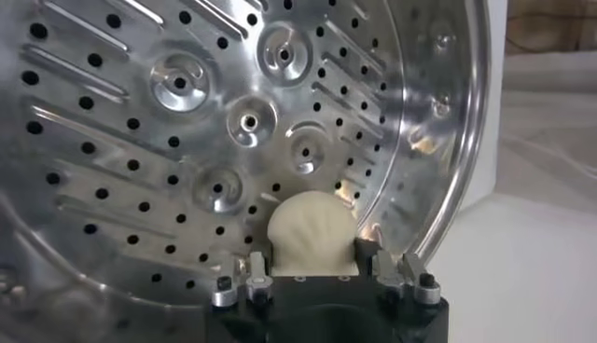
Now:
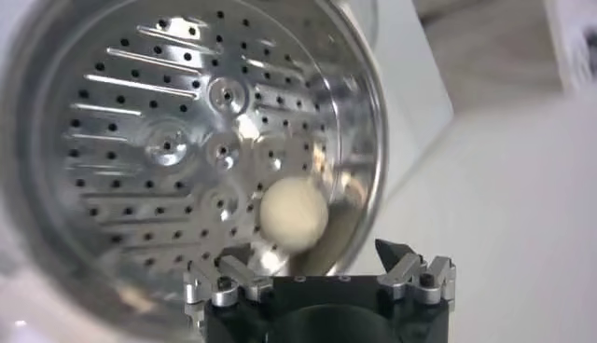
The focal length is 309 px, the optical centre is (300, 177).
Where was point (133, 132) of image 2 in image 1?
[140, 43]
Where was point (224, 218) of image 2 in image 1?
[216, 209]
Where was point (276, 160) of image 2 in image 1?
[309, 163]
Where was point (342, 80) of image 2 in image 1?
[428, 97]
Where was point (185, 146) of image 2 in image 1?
[203, 94]
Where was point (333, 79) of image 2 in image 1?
[417, 92]
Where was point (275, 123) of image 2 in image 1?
[327, 117]
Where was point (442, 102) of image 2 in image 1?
[488, 171]
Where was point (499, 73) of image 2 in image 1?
[553, 166]
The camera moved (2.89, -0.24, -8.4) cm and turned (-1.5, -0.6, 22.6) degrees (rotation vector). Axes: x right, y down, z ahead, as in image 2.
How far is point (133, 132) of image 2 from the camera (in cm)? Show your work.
Same point in image 1: (140, 43)
Lens distortion: small
Corrected for the turn = (140, 43) rotated by (1.5, 0.6, -22.6) degrees = (102, 106)
Parallax in x = 102 − 133 = -31 px
Pixels from centre = 102 − 300 = -198 px
Depth = (focal length × move right − pixels from centre × move ahead) / parallax = (309 × 2.89 − (-198) × (-8.4)) / (-31) = (893.01 − 1663.2) / (-31) = -770.19 / (-31) = 24.8 cm
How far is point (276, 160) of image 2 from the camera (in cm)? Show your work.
Same point in image 1: (309, 163)
Lens distortion: small
Corrected for the turn = (309, 163) rotated by (1.5, 0.6, -22.6) degrees = (305, 152)
Parallax in x = 305 − 276 = 29 px
Pixels from centre = 305 − 300 = 5 px
Depth = (focal length × move right − pixels from centre × move ahead) / parallax = (309 × 2.89 − 5 × (-8.4)) / 29 = (893.01 − (-42)) / 29 = 935.01 / 29 = 32.2 cm
